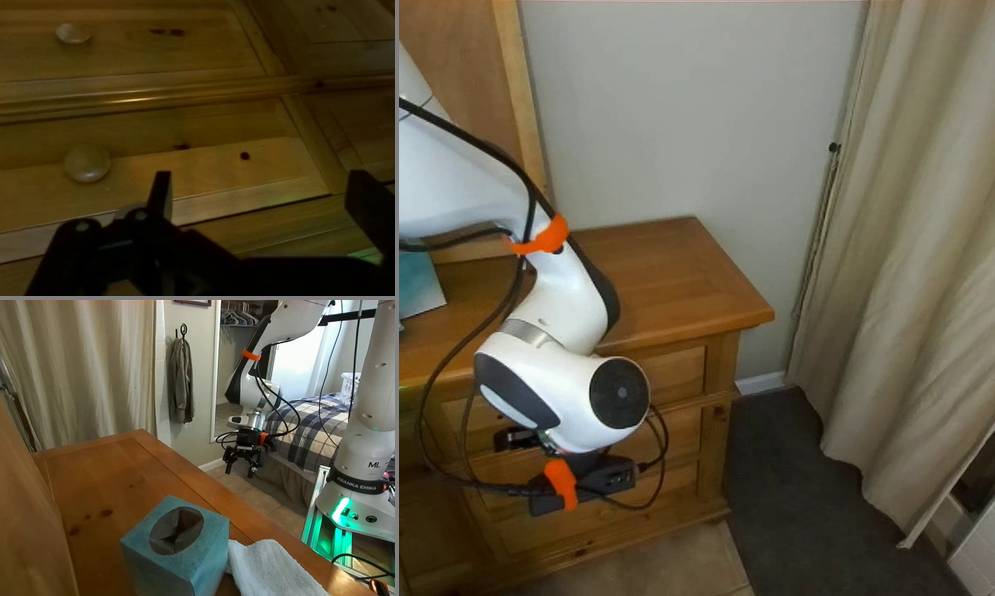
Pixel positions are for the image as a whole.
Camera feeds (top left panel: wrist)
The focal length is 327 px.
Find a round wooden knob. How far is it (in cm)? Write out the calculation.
Position in the image: (86, 165)
Endpoints: (87, 144), (87, 183)
Apparent size = 183 − 144 = 39 px
Actual size ≈ 4.1 cm
Depth = focal length × actual size ÷ apparent size = 327 × 4.1 ÷ 39 = 34.4 cm
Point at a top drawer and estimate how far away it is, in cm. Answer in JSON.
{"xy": [202, 166], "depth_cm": 36.5}
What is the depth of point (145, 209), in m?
0.118
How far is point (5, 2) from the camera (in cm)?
46.9
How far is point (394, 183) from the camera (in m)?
0.405
